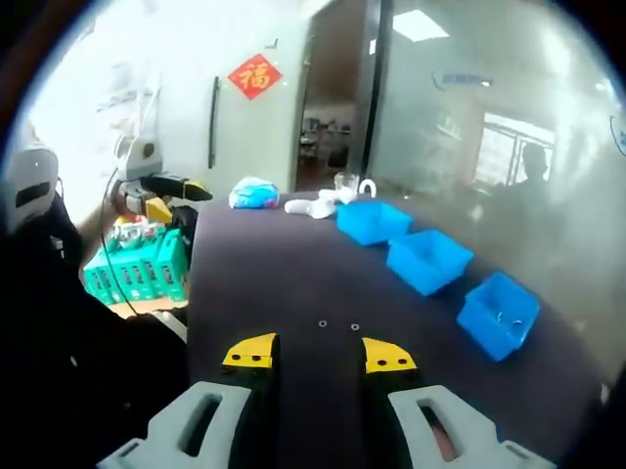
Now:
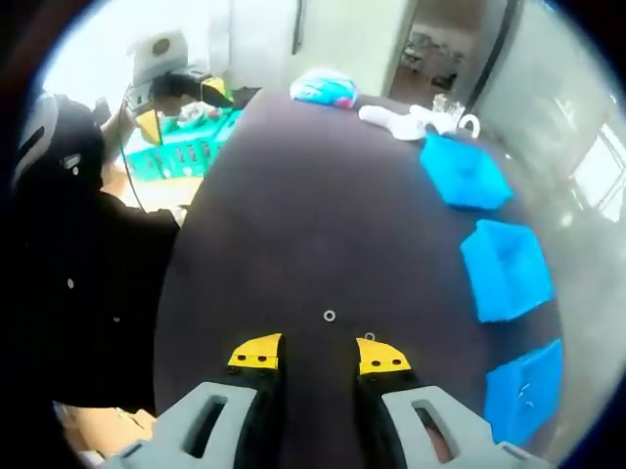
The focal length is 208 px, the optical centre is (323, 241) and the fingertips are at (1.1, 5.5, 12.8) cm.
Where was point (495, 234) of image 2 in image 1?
[408, 243]
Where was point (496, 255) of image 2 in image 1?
[416, 255]
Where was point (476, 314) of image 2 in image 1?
[418, 293]
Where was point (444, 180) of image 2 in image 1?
[357, 231]
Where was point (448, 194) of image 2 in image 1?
[363, 239]
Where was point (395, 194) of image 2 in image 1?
[329, 252]
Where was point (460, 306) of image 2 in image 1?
[404, 294]
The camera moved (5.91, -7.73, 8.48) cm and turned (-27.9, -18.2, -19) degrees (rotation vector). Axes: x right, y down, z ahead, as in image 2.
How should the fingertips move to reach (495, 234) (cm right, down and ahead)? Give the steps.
In image 1: (408, 243)
Lens distortion: too large to triangulate
Depth by eye ≈ 21.4 cm
Right of the camera ≈ 23.6 cm
Down from the camera ≈ -1.0 cm
From the fingertips = (right, down, depth) − fingertips = (23.6, -1.0, 21.4) − (1.1, 5.5, 12.8) = (22.5, -6.5, 8.6) cm
Between the fingers? no
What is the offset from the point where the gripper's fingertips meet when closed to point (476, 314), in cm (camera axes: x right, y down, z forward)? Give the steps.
In image 1: (418, 293)
Lens distortion: too large to triangulate
Depth by eye ≈ 18.7 cm
Right of the camera ≈ 18.3 cm
Down from the camera ≈ 8.7 cm
From the fingertips = (right, down, depth) − fingertips = (18.3, 8.7, 18.7) − (1.1, 5.5, 12.8) = (17.2, 3.2, 5.9) cm
Between the fingers? no
